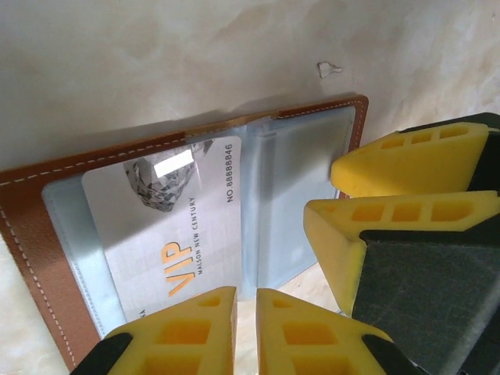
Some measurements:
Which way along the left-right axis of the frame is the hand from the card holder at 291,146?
Left.
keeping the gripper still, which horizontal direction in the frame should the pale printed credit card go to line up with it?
Right.
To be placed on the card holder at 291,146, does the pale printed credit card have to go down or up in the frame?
Up.
